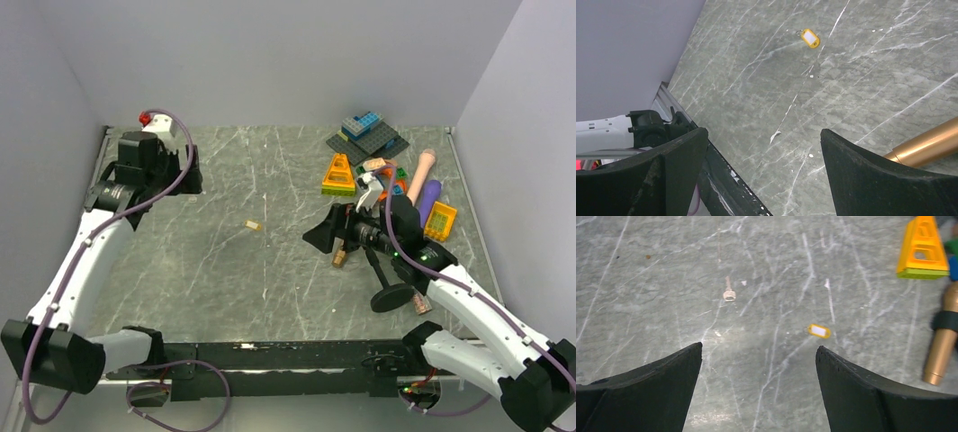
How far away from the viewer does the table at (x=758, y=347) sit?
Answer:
38.9 cm
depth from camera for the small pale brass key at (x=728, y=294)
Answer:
39.3 cm
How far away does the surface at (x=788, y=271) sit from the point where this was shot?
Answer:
41.1 cm
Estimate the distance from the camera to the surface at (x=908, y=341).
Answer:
42.4 cm
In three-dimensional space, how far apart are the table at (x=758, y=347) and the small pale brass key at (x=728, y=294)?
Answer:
12.3 cm
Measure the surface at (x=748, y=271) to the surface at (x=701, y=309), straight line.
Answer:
12.4 cm
